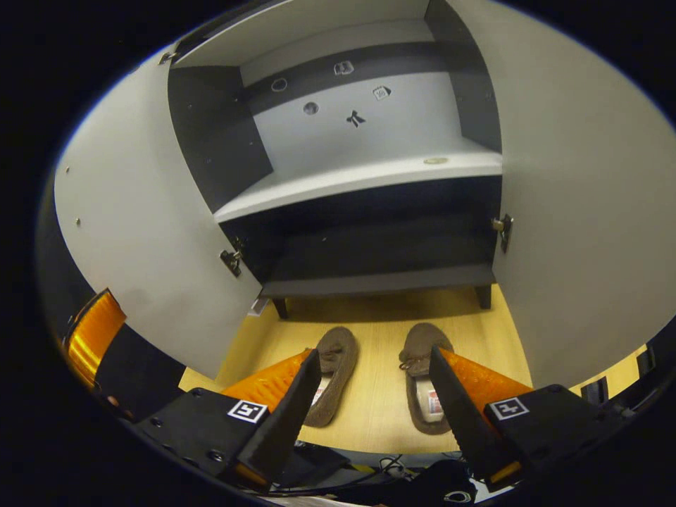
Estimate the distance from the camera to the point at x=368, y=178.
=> About 26 cm.
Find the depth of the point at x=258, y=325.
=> It's about 52 cm away.
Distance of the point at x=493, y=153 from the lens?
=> Maybe 24 cm.
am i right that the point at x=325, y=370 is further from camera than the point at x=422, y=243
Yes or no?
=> No.
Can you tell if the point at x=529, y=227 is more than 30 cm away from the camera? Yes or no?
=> No.
